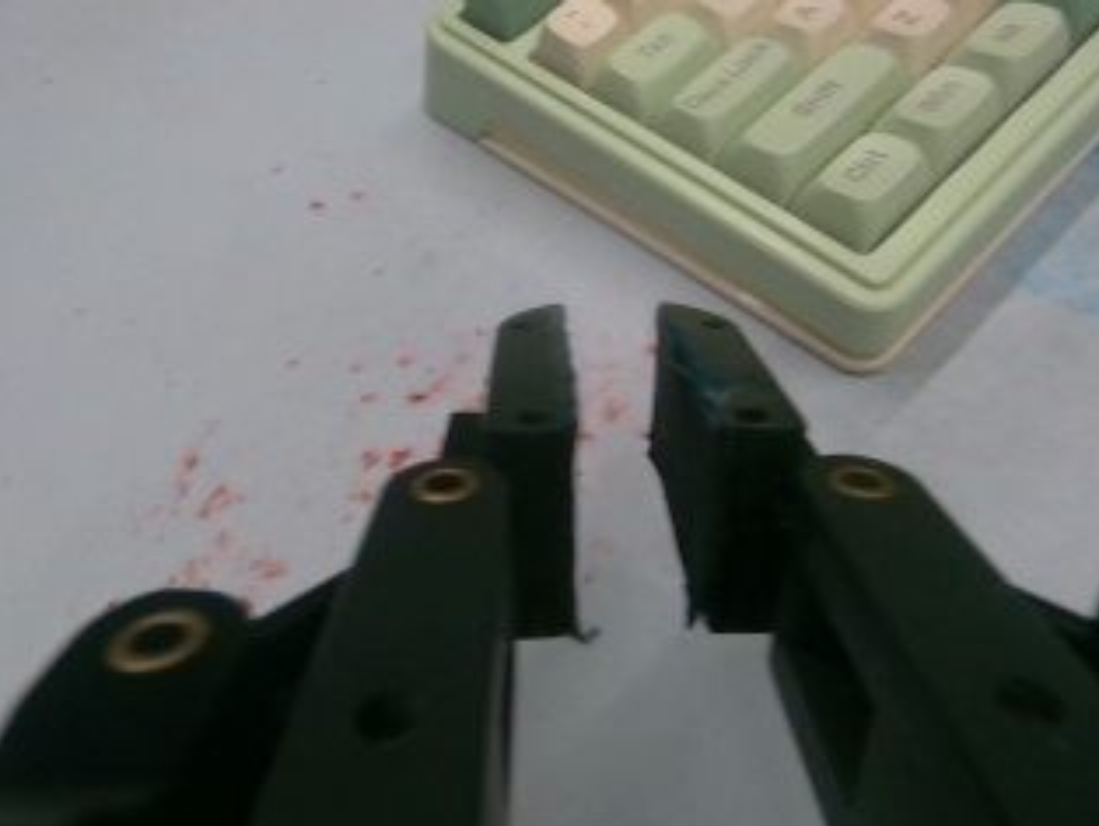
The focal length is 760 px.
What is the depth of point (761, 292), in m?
0.159
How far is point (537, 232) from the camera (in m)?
0.191
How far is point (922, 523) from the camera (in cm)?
7.2
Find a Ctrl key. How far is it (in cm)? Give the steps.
Pixel: (876, 180)
Endpoints: (828, 228), (912, 144)
Apparent size = √((912 − 828)² + (228 − 144)²) = 119 px
Real size ≈ 2.3 cm
Distance from the camera = focal length × real size / apparent size = 760 × 2.3 / 119 = 14.7 cm
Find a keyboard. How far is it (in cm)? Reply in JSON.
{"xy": [820, 145], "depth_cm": 14.9}
